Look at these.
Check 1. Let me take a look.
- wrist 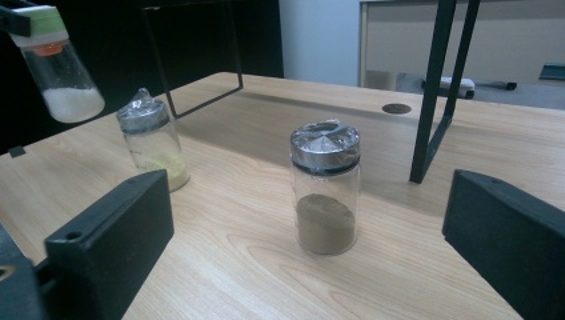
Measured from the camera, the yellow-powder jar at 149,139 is 347 mm away.
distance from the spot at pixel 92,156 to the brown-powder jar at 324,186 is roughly 469 mm
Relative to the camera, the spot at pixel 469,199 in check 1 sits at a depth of 80 mm.
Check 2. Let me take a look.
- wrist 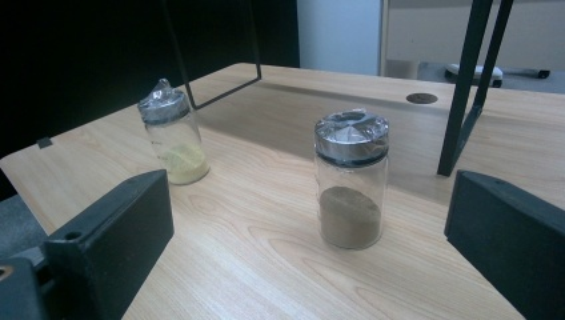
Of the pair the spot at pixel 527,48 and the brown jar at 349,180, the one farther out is the spot at pixel 527,48.
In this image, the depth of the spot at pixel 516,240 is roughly 74 mm.
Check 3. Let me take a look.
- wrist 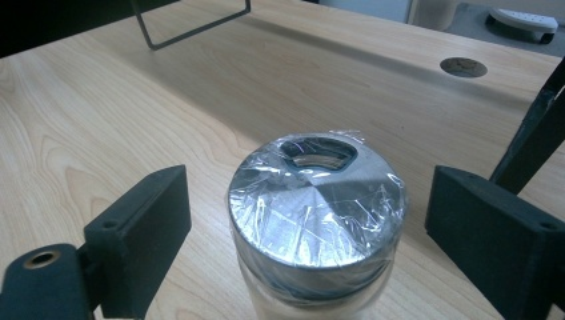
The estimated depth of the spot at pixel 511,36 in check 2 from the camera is 1290 mm.
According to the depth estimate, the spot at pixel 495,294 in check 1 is 231 mm from the camera.
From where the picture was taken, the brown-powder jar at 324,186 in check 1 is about 234 mm away.
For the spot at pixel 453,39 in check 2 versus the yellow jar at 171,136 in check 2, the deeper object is the spot at pixel 453,39 in check 2.
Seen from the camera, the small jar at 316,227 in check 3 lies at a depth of 96 mm.
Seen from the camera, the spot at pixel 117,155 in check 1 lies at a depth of 518 mm.
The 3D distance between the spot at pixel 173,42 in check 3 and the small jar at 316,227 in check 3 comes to 524 mm.
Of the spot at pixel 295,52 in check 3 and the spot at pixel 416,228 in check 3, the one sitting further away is the spot at pixel 295,52 in check 3.
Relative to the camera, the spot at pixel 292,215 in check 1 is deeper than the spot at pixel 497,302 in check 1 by 117 mm.
